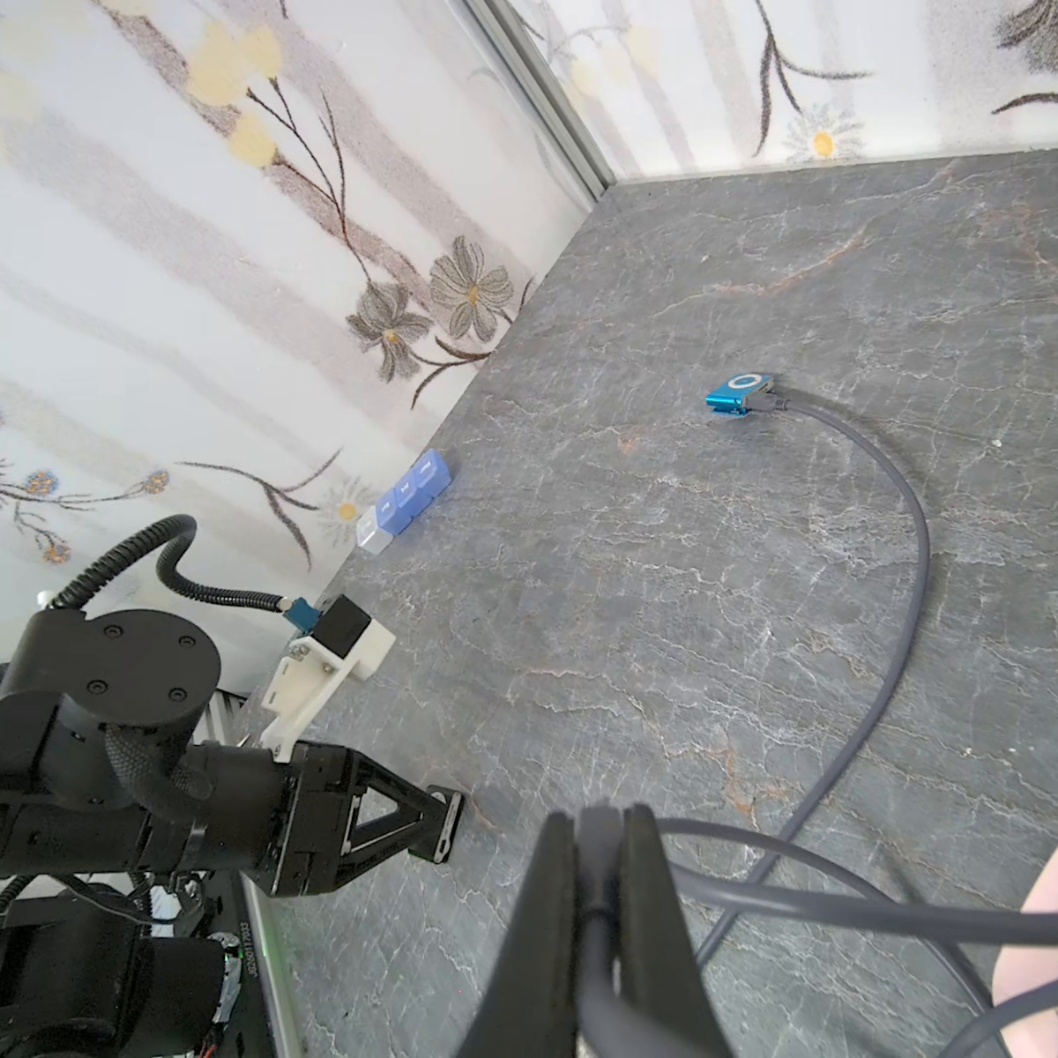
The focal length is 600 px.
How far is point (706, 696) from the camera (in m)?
0.336
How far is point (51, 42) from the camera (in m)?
0.464
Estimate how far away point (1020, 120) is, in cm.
40.7
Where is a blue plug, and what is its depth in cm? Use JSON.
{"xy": [726, 398], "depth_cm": 39.8}
